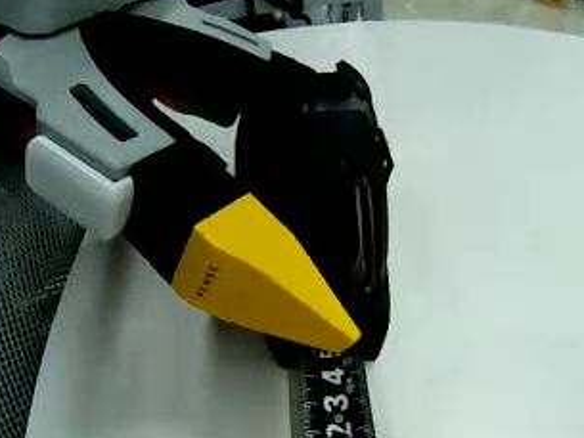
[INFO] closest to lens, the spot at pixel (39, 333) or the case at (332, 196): The case at (332, 196)
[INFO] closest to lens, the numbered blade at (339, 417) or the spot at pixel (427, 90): The numbered blade at (339, 417)
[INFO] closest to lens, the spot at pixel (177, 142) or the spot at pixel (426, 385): The spot at pixel (177, 142)
